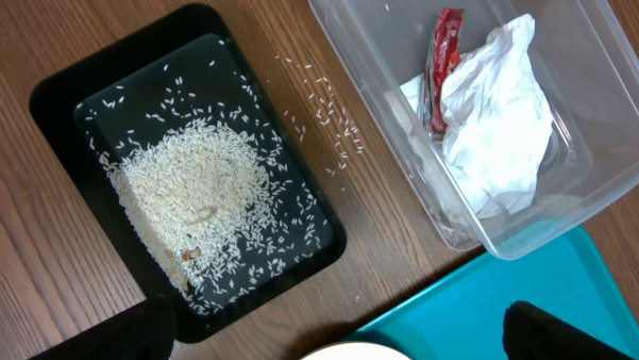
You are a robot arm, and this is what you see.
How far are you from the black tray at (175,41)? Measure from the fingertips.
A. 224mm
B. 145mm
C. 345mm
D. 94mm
C.
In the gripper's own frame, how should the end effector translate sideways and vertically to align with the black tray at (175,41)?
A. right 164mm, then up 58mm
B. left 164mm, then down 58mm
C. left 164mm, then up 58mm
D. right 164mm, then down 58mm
C.
